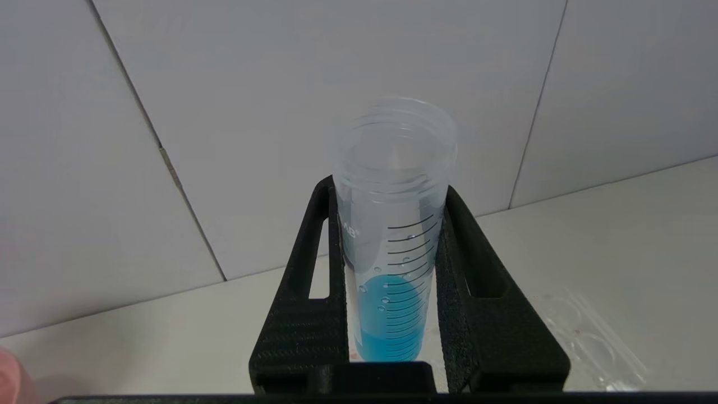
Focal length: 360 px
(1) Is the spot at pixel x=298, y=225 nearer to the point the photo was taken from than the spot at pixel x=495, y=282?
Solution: no
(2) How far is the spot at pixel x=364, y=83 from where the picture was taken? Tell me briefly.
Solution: 34.1 centimetres, roughly.
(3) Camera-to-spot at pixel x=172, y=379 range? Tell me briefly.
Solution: Roughly 37.4 centimetres from the viewpoint.
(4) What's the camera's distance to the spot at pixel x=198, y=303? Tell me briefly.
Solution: The depth is 44.2 centimetres.
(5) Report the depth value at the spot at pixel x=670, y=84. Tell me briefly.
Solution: Its depth is about 44.5 centimetres.
